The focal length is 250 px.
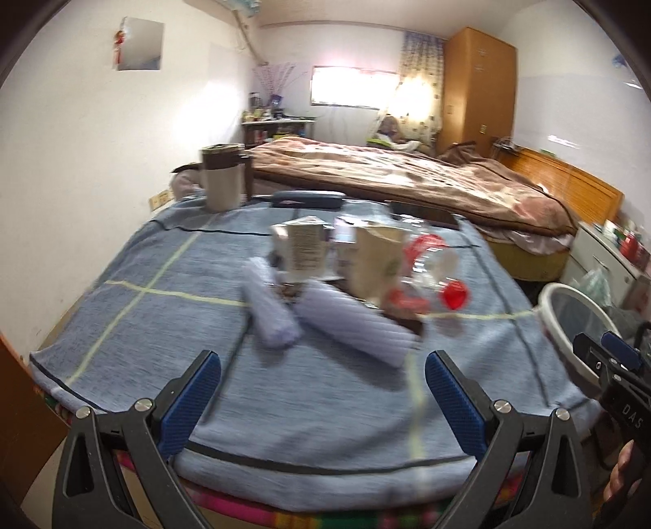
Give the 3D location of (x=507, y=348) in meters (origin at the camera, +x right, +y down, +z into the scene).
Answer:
(0.198, 0.071, 0.207)

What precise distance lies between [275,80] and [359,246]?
301.7 cm

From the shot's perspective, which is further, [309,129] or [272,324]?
[309,129]

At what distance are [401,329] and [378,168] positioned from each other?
1.145 metres

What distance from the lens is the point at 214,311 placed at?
243 millimetres

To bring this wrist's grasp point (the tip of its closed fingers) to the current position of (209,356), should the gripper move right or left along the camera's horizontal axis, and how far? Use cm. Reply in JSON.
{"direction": "left", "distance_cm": 4.8}

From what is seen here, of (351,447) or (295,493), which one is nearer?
(295,493)

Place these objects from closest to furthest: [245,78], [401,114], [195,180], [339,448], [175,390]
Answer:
1. [175,390]
2. [339,448]
3. [195,180]
4. [245,78]
5. [401,114]

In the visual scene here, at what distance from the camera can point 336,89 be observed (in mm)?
2228

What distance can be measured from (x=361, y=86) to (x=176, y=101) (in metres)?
1.990

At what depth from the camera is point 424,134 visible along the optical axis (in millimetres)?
2307

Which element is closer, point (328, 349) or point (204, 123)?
point (328, 349)

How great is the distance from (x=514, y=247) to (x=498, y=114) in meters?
1.770

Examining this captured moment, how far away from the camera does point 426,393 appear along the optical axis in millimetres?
171

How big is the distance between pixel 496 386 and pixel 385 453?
0.414ft

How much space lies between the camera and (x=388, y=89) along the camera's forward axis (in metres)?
2.123

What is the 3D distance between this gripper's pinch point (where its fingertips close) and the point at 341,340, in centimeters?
8.4

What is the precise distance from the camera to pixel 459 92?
157.5cm

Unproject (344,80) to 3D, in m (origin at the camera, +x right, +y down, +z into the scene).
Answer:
(0.257, -2.249, 2.150)

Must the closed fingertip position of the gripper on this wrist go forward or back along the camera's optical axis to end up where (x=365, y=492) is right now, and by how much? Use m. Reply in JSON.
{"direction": "back", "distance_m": 0.028}

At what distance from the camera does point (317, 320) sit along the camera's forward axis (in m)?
0.220

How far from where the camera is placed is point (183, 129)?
1351 millimetres

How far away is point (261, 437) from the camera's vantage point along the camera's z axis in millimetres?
138

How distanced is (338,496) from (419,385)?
4.35 inches

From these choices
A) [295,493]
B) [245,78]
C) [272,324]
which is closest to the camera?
[295,493]

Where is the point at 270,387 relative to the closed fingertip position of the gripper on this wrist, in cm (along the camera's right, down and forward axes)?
(-3.9, 4.7, 4.8)

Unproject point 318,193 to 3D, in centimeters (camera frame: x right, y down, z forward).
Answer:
(-0.6, -17.3, 47.8)
